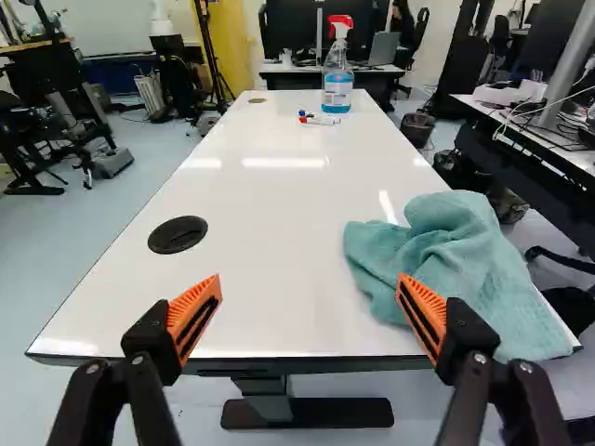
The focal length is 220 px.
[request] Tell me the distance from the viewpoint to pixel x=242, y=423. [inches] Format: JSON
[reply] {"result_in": 29.2}
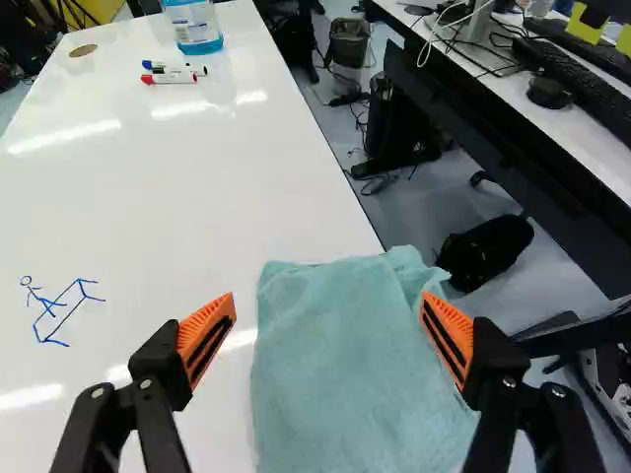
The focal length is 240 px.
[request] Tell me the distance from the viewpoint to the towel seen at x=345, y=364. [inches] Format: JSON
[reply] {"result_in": 7.3}
